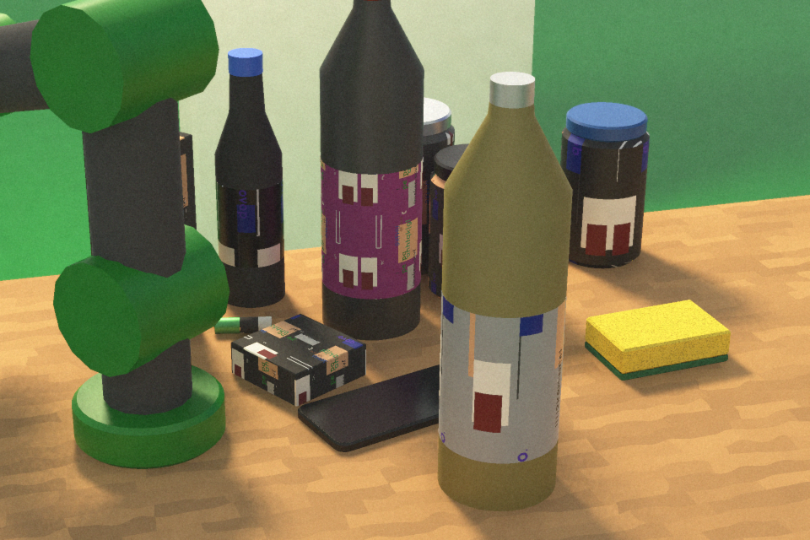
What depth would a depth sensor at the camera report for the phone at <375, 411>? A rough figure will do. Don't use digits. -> One hundred twenty-seven centimetres.
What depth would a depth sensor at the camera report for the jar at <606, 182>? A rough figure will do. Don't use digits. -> One hundred fifty centimetres.
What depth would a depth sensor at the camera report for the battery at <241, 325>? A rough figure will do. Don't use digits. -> One hundred forty centimetres.
